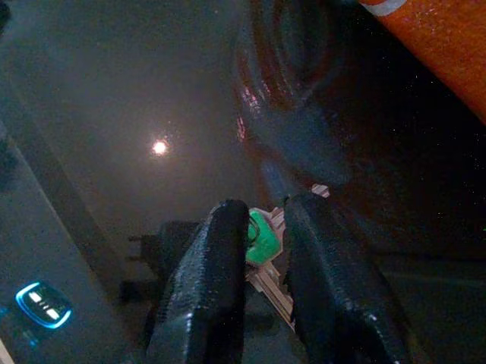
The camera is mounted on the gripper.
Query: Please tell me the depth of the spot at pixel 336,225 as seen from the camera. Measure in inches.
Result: 3.0 inches
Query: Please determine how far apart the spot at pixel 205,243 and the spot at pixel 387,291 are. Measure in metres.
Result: 0.040 metres
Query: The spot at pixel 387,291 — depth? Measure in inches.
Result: 2.4 inches
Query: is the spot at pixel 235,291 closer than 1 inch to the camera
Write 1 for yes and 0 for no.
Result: 0
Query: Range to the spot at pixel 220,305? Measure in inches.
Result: 2.4 inches
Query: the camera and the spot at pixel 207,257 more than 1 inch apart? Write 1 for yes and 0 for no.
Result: 1
